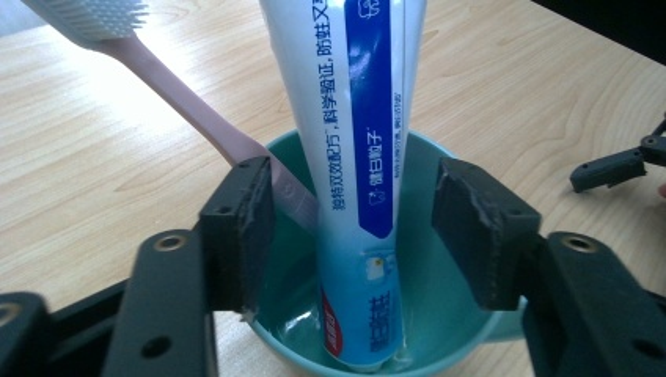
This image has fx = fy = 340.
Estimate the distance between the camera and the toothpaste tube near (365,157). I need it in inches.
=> 3.5
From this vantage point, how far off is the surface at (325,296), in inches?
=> 4.7
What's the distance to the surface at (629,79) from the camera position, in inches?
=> 13.1
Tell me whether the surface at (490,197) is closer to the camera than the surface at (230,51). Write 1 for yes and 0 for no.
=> 1
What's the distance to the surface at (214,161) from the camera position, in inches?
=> 9.3
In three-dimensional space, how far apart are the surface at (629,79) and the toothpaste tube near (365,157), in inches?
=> 15.3
